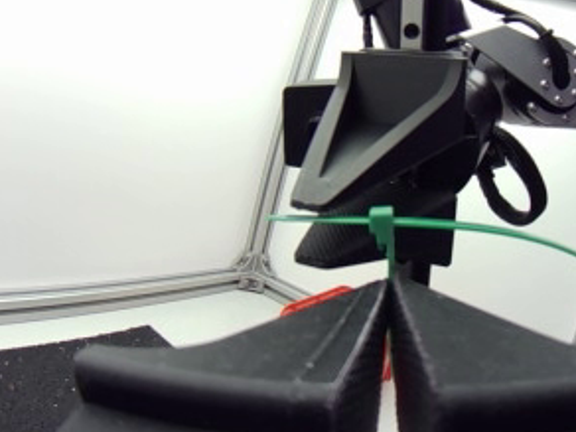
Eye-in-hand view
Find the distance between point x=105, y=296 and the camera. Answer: 0.717 m
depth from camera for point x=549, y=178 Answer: 0.682 m
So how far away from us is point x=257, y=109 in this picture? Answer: 0.933 m
